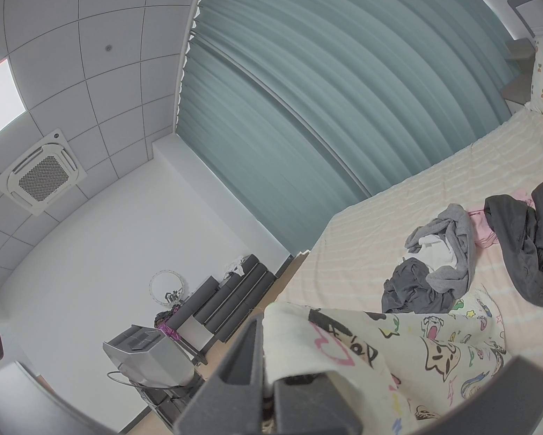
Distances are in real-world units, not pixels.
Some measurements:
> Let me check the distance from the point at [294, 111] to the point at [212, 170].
1.75 metres
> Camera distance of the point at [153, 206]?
2.46 metres
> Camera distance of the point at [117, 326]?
1.72 metres
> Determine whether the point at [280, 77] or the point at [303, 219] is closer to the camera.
the point at [280, 77]
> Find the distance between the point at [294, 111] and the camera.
1.43 metres
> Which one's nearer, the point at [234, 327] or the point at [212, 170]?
the point at [234, 327]
